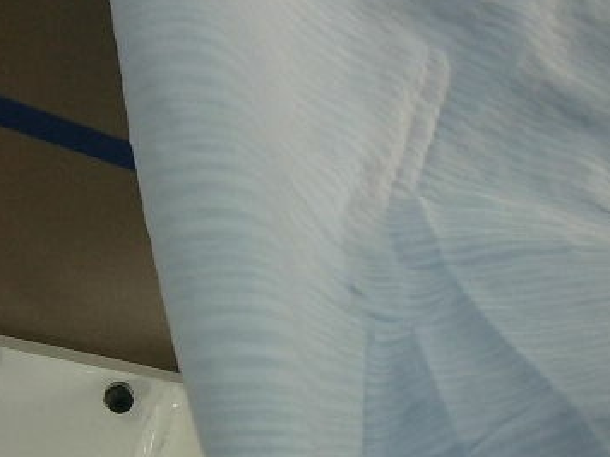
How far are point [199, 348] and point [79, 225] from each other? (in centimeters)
roughly 12.5 cm
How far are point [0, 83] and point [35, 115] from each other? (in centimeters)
roughly 1.6 cm
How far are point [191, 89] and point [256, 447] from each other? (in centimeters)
roughly 10.2 cm
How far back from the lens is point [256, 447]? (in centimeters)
roughly 18.7 cm
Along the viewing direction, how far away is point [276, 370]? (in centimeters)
roughly 20.1 cm
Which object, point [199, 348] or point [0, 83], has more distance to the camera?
point [0, 83]
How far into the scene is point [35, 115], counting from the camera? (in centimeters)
roughly 28.4 cm
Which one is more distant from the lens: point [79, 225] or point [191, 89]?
point [79, 225]
